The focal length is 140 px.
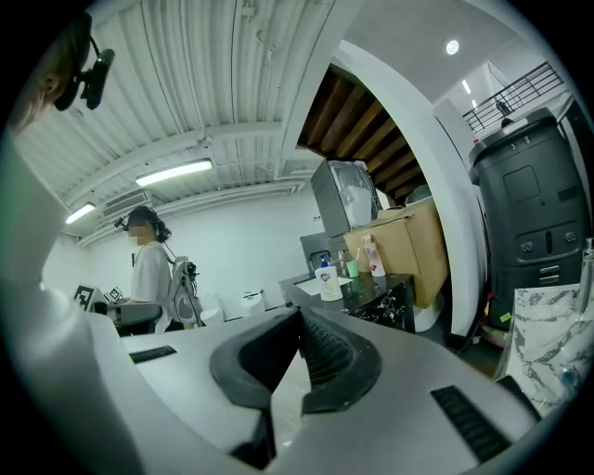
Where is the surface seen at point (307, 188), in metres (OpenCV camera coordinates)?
(0.207, -1.244, 3.482)

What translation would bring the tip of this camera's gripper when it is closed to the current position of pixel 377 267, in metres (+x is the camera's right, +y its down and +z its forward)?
(0.415, 0.108, 0.565)

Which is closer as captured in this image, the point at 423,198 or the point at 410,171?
the point at 423,198

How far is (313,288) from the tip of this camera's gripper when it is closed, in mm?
795

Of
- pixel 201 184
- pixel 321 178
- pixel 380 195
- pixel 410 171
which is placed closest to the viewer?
pixel 321 178

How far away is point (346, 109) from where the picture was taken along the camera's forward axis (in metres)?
1.322

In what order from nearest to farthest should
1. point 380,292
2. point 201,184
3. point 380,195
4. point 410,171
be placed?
point 380,292, point 410,171, point 201,184, point 380,195

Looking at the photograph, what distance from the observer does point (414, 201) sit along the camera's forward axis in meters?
1.169

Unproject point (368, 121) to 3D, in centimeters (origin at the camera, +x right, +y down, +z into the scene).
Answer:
(84.9, -144.4, 134.0)

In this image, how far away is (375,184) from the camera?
2.323 m

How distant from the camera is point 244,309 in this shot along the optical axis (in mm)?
2113

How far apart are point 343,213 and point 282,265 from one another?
197.9cm

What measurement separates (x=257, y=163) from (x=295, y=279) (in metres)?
2.258

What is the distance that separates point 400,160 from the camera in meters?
1.717

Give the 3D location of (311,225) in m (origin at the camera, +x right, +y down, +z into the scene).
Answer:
(0.280, -0.265, 3.297)

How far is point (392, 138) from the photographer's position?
1.486 metres

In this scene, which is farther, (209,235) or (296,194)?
(296,194)

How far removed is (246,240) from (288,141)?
80.15 inches

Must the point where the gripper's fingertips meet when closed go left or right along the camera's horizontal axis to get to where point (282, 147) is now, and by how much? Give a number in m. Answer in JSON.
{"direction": "left", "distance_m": 0.247}

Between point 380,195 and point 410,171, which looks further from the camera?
point 380,195

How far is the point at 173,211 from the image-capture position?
93.08 inches

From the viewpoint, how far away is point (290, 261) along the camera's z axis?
9.858 ft

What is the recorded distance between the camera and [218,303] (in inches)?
90.98

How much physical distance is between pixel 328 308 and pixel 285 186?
9.257ft

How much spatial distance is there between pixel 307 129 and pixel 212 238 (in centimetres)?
270.4

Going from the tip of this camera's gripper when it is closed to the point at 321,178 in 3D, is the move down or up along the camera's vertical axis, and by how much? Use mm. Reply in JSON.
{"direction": "up", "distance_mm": 736}

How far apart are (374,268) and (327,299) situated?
32.5cm
